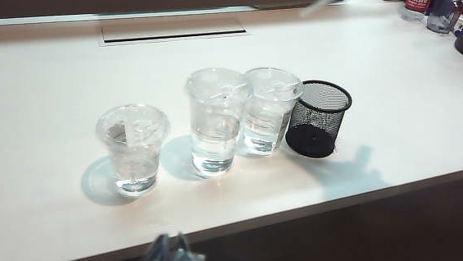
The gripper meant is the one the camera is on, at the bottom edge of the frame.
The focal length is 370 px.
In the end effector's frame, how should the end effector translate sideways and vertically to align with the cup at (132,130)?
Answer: Shift 9.8 cm left and 20.5 cm down.
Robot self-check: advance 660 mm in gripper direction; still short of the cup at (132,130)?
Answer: no
